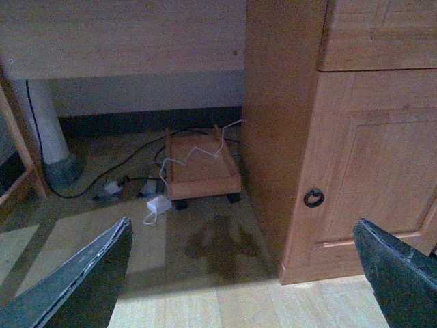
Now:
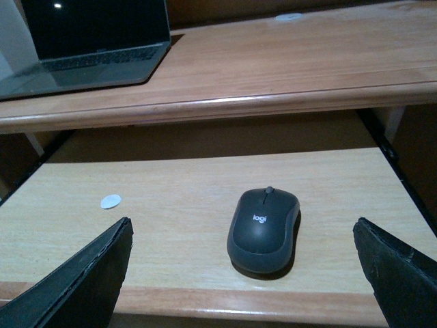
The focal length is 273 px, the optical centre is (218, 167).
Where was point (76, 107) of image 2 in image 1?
out of view
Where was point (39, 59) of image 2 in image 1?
out of view
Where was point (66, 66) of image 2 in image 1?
out of view
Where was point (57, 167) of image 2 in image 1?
out of view
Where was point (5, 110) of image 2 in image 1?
out of view
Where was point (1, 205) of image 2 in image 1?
out of view
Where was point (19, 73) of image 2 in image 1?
out of view
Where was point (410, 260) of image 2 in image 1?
on the gripper
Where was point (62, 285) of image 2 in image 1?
on the gripper
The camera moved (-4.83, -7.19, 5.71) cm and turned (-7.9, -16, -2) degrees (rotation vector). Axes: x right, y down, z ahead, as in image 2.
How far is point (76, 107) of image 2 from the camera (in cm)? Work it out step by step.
Same point in image 1: out of view, so can't triangulate
Estimated depth ≈ 36.3 cm
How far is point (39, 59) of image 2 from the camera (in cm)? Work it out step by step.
Same point in image 1: out of view, so can't triangulate
Estimated depth ≈ 58.8 cm
